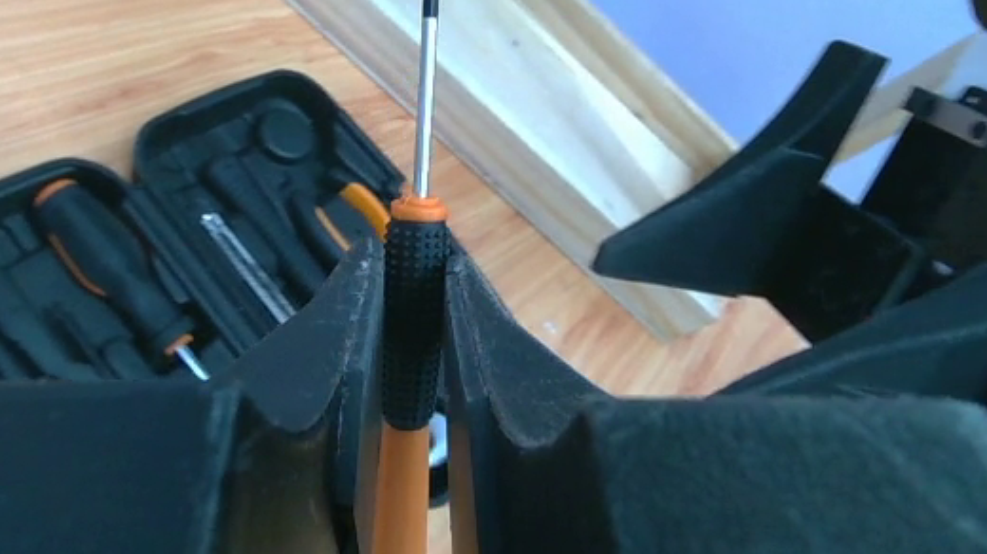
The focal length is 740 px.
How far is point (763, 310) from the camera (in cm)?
70.0
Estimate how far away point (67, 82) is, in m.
0.415
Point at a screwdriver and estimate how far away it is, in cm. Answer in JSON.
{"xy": [92, 241], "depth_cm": 34.2}
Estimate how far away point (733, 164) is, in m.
0.263
